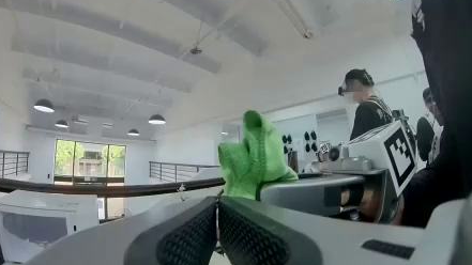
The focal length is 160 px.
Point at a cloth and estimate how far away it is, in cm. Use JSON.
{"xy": [254, 161], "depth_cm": 13.5}
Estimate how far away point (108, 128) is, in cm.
587.1
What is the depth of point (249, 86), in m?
3.67
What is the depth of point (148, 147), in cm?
661.5
